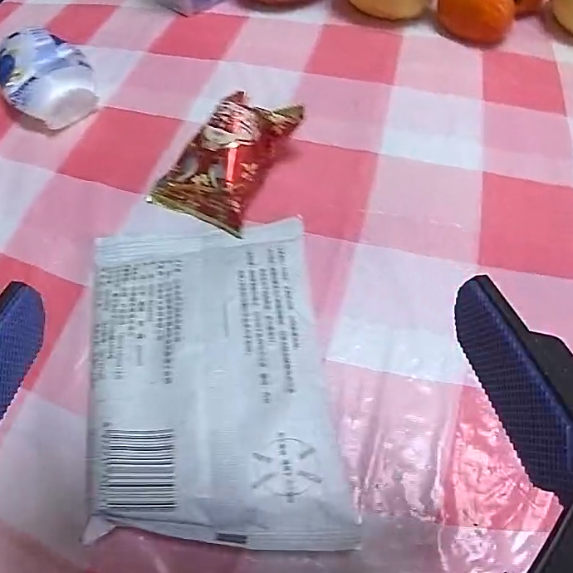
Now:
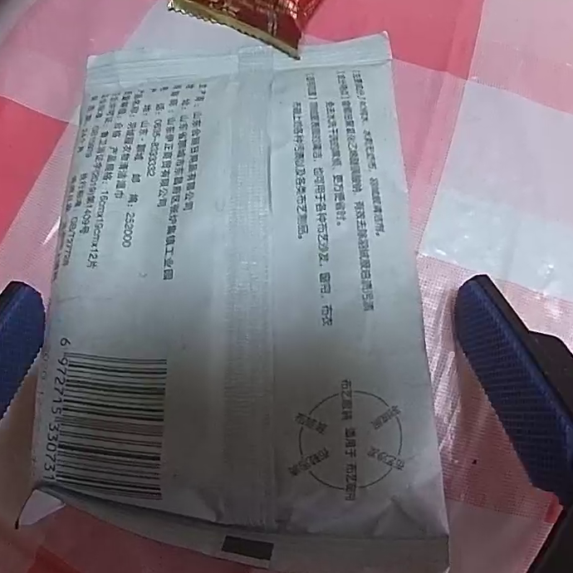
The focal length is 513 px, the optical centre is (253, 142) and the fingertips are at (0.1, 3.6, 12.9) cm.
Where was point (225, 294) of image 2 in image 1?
[205, 390]
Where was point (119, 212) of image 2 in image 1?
[132, 344]
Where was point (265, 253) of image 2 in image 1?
[227, 365]
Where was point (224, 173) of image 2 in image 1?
[198, 318]
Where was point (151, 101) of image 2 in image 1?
[145, 272]
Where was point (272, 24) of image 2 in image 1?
[222, 215]
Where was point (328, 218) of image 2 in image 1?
[264, 342]
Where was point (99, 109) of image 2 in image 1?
[108, 277]
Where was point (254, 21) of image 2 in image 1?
[209, 212]
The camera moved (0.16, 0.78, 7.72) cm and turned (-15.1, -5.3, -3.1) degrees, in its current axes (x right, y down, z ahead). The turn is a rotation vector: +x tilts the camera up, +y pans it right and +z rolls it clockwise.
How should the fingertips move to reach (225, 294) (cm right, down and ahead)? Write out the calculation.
In image 1: (205, 390)
Lens distortion: too large to triangulate
Depth by eye ~ 10.7 cm
Right of the camera = (x - centre x) * depth / focal length = (225 - 253) * 10.7 / 513 = -0.6 cm
Down from the camera = (y - centre y) * depth / focal length = (294 - 142) * 10.7 / 513 = 3.2 cm
Offset = (right, down, depth) - fingertips = (-0.6, 3.2, 10.7) - (0.1, 3.6, 12.9) = (-0.7, -0.4, -2.2) cm
Between the fingers? yes
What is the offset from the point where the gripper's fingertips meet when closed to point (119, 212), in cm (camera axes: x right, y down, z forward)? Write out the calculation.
In image 1: (132, 344)
Lens distortion: too large to triangulate
Depth by eye ~ 12.4 cm
Right of the camera ~ -3.4 cm
Down from the camera ~ 1.7 cm
Offset = (right, down, depth) - fingertips = (-3.4, 1.7, 12.4) - (0.1, 3.6, 12.9) = (-3.5, -1.9, -0.5) cm
Between the fingers? no
